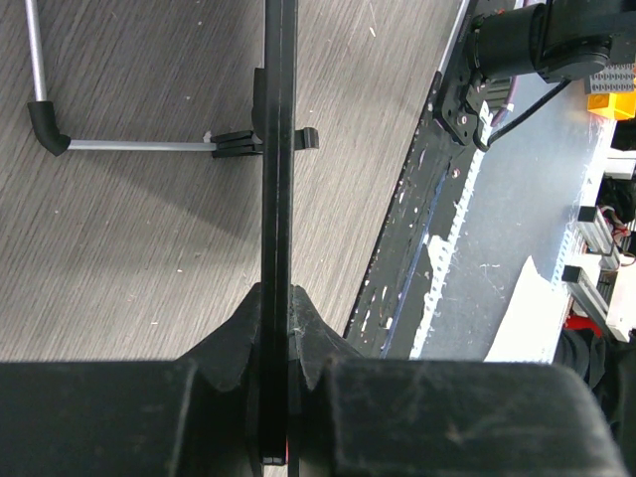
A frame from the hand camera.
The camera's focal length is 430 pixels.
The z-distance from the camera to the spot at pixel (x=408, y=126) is 41 cm.
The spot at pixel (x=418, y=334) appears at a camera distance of 46 cm.
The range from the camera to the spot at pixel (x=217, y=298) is 28 cm.
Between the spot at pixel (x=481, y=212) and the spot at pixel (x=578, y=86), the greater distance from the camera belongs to the spot at pixel (x=578, y=86).
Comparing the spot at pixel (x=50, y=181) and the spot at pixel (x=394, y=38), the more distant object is the spot at pixel (x=394, y=38).
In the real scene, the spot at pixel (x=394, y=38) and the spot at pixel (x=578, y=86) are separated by 50 cm, point to point.
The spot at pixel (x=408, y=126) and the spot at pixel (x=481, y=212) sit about 18 cm from each other.
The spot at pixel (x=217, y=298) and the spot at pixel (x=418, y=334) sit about 26 cm from each other.
